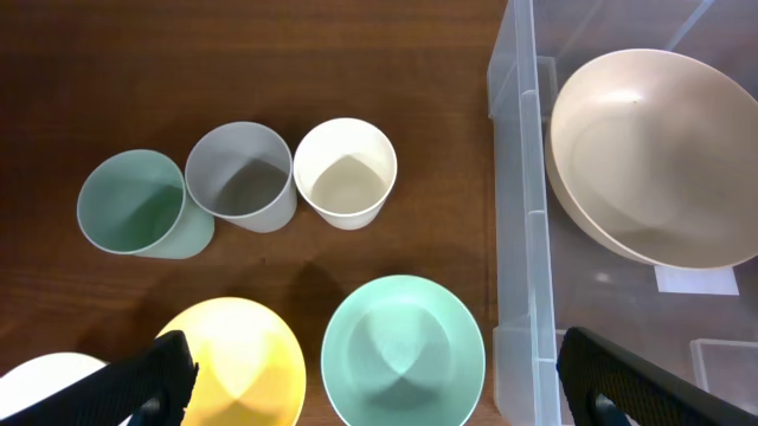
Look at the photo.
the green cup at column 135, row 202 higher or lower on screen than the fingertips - Higher.
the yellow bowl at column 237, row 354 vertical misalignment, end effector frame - Down by 17.4 centimetres.
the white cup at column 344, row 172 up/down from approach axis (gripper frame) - Down by 5.1 centimetres.
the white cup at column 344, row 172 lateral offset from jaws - Left by 3.4 centimetres.
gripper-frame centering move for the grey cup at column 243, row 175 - Left by 12.3 centimetres / down by 4.9 centimetres.
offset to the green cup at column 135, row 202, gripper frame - Left by 20.4 centimetres / down by 6.0 centimetres / forward by 21.9 centimetres.
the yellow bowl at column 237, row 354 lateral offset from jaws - Left by 11.9 centimetres.
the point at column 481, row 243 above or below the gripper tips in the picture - Above.
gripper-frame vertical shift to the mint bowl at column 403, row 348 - Down by 17.3 centimetres.
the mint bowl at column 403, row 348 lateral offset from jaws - Right by 2.0 centimetres.
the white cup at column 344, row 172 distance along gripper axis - 26.8 centimetres.
